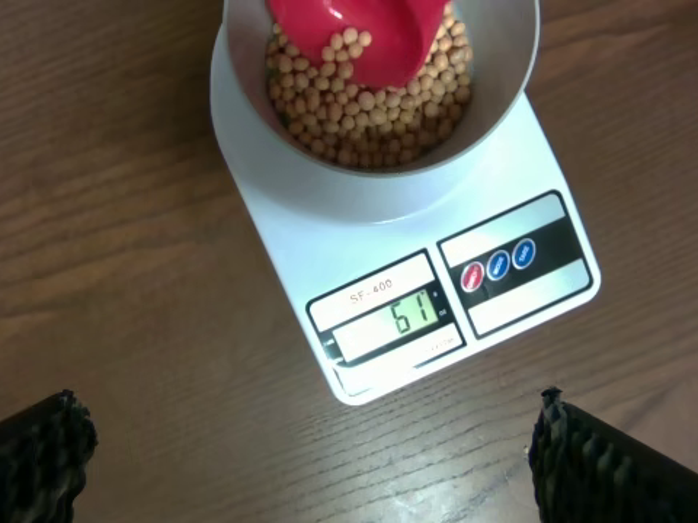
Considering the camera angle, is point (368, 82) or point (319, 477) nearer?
point (368, 82)

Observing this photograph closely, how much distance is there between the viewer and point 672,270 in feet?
0.89

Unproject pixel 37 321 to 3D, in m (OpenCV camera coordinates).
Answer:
(-0.175, 0.034, 0.250)

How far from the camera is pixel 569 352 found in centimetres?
26.7

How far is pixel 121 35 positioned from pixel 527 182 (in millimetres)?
235

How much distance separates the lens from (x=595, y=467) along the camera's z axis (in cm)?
8.1

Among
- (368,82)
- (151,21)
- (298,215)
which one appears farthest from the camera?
(151,21)

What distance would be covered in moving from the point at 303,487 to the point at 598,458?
211mm

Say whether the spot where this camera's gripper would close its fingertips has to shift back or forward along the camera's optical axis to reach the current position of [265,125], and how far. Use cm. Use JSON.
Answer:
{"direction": "forward", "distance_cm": 8.7}

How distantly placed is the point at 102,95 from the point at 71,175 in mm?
48

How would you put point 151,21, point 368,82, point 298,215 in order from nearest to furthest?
point 368,82 → point 298,215 → point 151,21

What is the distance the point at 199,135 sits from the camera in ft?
0.84

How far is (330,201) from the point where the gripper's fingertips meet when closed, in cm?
12.9

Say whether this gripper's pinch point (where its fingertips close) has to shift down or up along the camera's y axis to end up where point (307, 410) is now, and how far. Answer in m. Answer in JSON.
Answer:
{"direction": "down", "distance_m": 0.048}

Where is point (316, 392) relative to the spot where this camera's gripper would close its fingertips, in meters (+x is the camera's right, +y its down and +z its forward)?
(-0.011, 0.039, 0.164)

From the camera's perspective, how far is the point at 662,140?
272 millimetres

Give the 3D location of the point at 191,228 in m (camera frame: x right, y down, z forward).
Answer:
(-0.088, -0.018, 0.256)

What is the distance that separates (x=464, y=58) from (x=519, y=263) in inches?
4.09

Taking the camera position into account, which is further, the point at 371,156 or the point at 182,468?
the point at 182,468

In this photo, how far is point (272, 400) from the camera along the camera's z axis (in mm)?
258

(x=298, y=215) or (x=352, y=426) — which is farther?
(x=352, y=426)

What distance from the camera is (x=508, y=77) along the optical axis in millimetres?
194

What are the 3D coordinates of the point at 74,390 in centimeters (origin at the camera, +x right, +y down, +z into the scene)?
(-15.3, 7.2, 25.1)

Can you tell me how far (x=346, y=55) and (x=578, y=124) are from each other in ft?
0.47

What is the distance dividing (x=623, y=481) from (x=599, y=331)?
0.22m

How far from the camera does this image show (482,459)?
264mm

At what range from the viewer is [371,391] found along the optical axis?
245mm
